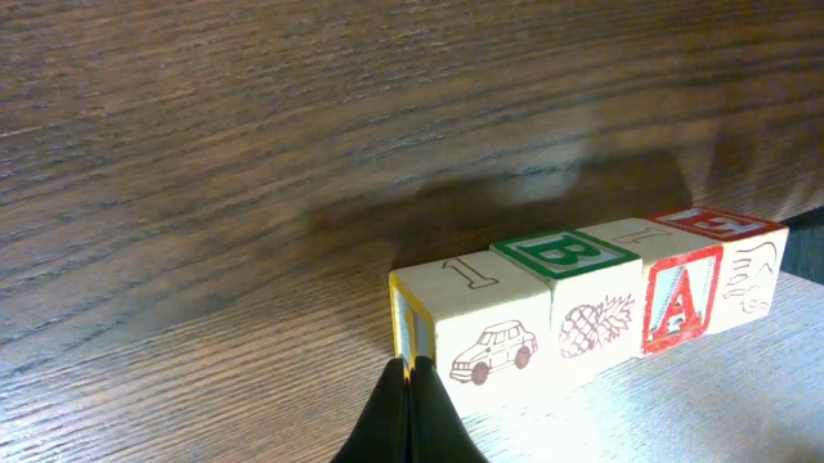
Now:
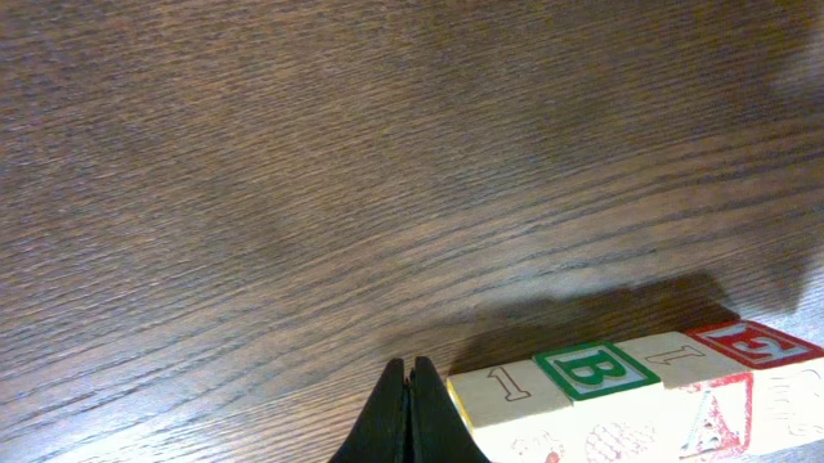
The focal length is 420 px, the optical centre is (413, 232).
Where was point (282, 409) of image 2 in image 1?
[169, 347]
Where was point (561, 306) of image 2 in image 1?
[524, 218]
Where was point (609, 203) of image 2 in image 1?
[583, 99]
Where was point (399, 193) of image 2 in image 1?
[339, 51]
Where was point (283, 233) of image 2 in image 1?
[166, 90]
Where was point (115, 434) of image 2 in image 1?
out of view
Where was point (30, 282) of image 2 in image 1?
out of view
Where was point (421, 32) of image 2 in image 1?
out of view
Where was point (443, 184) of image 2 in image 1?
[397, 46]
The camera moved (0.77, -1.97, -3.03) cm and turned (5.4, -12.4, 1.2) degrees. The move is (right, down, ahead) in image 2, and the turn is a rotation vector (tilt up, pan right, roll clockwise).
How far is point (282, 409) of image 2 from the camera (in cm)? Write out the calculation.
In image 1: (169, 347)
Lens distortion: small
Corrected for the turn = (169, 347) rotated by (-5.4, 12.4, -1.2) degrees = (276, 382)
Disparity in y = 382 - 409 = -27 px
Pixels from centre = 382 - 232 = 150 px
Depth = (focal length * move down - pixels from centre * move ahead) / disparity = (420 * (-1.97) - 150 * (-3.03)) / (-27) = (-827.4 - (-454.5)) / (-27) = -372.9 / (-27) = 13.8 cm
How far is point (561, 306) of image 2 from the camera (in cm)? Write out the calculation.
In image 1: (524, 218)
Lens distortion: small
Corrected for the turn = (524, 218) rotated by (-5.4, 12.4, -1.2) degrees = (629, 255)
Disparity in x = 629 - 561 = 68 px
Pixels from centre = 629 - 413 = 216 px
Depth = (focal length * move right - pixels from centre * move ahead) / disparity = (420 * 0.77 - 216 * (-3.03)) / 68 = (323.4 - (-654.48)) / 68 = 977.88 / 68 = 14.4 cm
